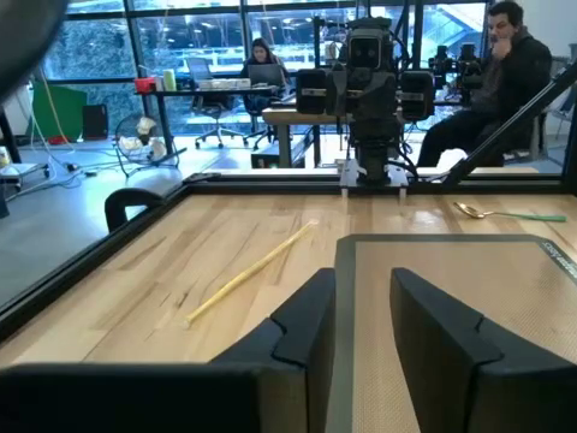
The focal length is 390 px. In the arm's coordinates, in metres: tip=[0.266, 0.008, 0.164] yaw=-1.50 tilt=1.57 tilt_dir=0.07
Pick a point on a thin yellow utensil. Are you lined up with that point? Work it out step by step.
Thin yellow utensil: pixel (235, 283)
Going straight down, the gripper lands: below the image
Offset right in the image ≈ -0.139 m
Offset up in the image ≈ 0.317 m
Image right, in the arm's axes = (cos(yaw), sin(yaw)) = (cos(-1.50), sin(-1.50)) = (0.071, -0.997)
Image up, in the arm's axes = (-sin(yaw), cos(yaw)) = (0.997, 0.071)
Move = offset right · image right + offset up · image up = -0.139 · (0.071, -0.997) + 0.317 · (0.997, 0.071) = (0.306, 0.161) m
Target = tip + move = (0.266, 0.008) + (0.306, 0.161) = (0.572, 0.169) m
Distance to move = √(0.306² + 0.161²) = 0.346 m
Lined up (within 0.02 m)? 0.346 ≥ 0.02, so no
